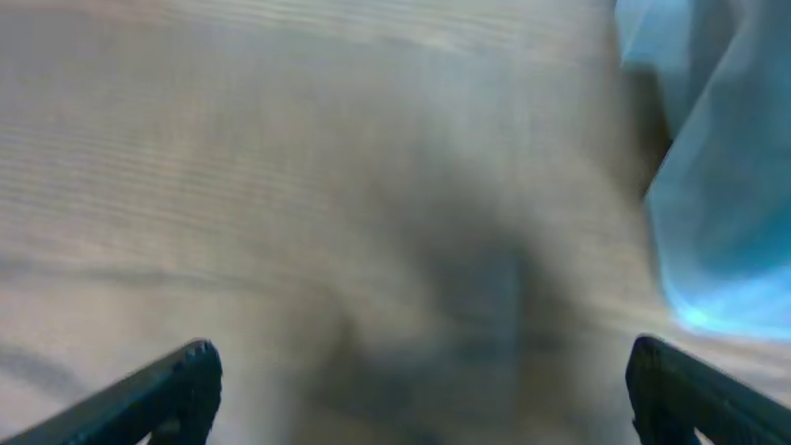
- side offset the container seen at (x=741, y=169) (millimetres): 104 right
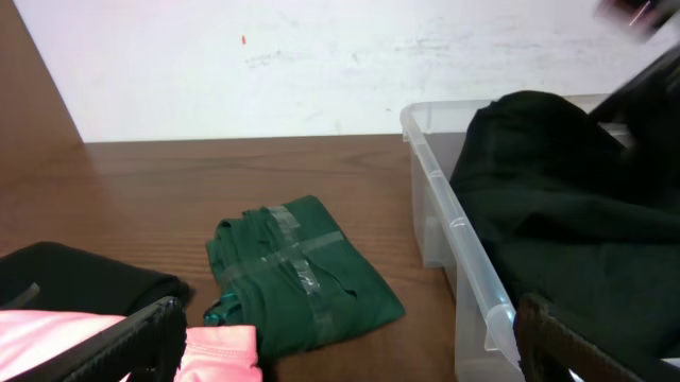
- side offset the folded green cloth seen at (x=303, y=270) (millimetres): 31 left
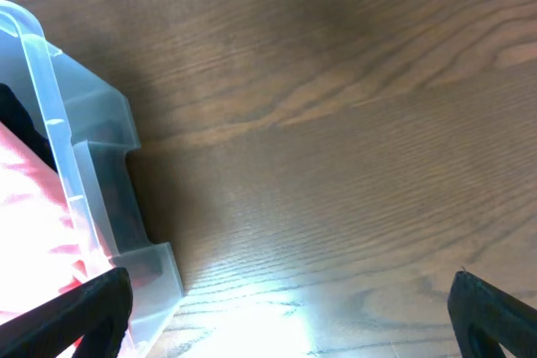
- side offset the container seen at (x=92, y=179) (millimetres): 133 left
